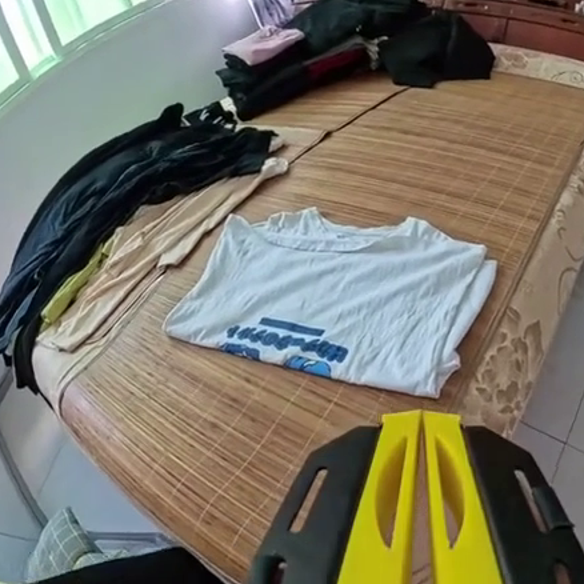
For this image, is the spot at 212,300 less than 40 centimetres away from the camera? no
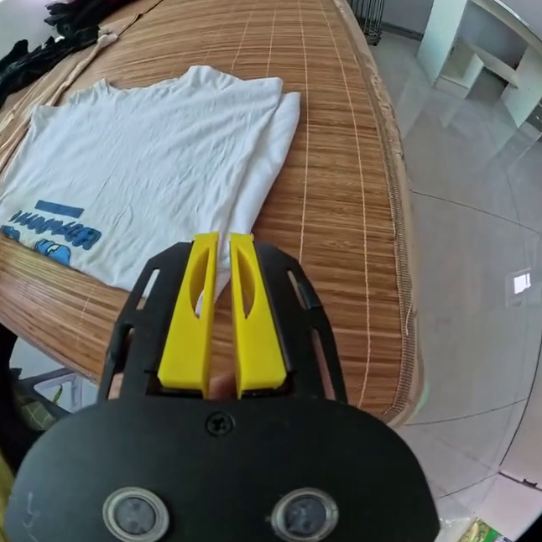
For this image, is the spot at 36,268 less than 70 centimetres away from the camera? yes
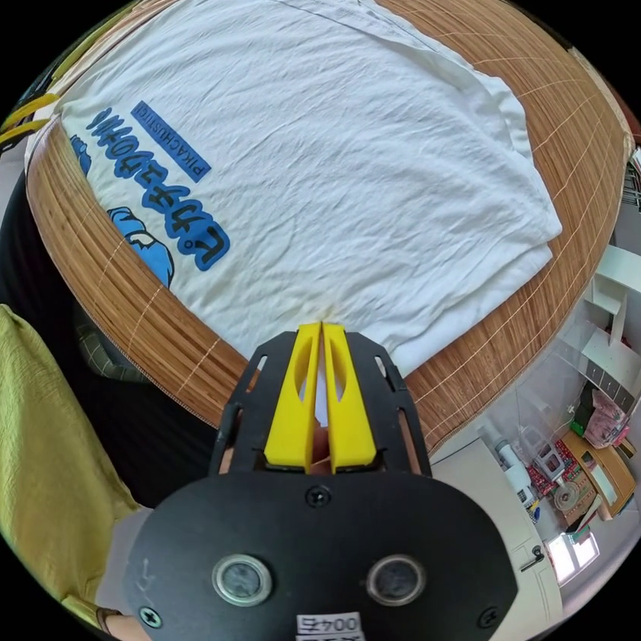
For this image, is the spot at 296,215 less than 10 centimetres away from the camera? no
